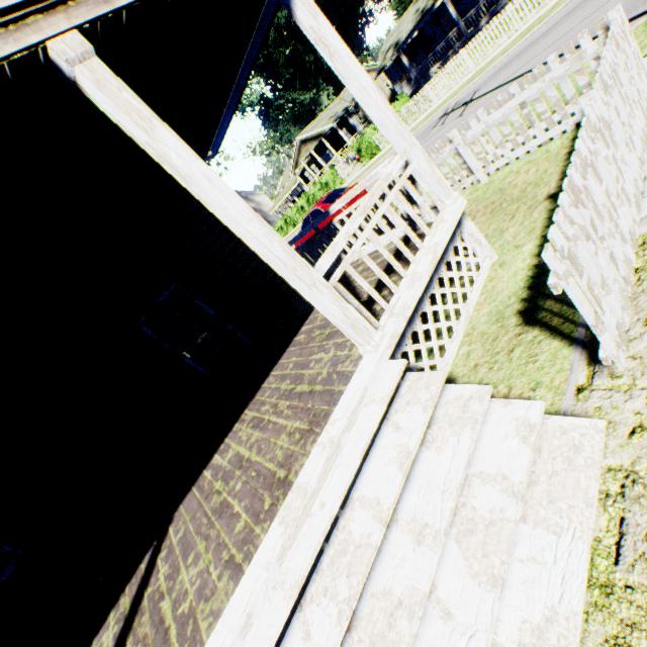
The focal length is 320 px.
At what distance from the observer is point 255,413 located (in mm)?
4797

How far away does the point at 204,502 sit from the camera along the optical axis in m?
4.03

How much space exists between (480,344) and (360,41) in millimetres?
94055

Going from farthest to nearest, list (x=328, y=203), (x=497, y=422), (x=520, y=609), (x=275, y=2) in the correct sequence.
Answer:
(x=328, y=203)
(x=275, y=2)
(x=497, y=422)
(x=520, y=609)

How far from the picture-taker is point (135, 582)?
3945 mm

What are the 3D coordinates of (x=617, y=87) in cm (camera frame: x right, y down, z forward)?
(325, -261, 358)

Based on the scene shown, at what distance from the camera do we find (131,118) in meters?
2.40

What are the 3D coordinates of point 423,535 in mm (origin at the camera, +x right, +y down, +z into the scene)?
(678, 1441, 2201)

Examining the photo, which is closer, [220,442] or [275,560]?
[275,560]

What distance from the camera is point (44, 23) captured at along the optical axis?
2.20 metres

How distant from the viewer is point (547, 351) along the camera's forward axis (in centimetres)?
313

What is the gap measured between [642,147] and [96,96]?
5595 millimetres

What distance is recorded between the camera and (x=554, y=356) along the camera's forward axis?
3039 millimetres

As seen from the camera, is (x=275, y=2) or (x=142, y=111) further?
(x=275, y=2)

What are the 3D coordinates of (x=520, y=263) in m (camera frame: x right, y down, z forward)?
(2.61, -0.80, 4.29)

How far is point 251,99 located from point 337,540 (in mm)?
78612

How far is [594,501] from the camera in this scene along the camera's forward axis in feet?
6.57

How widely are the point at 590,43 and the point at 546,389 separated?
5.17 meters

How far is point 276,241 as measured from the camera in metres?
2.89

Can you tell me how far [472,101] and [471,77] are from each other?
543 centimetres

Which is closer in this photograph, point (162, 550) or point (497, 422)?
point (497, 422)

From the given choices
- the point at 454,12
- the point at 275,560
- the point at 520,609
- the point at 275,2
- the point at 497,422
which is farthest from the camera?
the point at 454,12

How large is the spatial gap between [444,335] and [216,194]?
2.98 meters
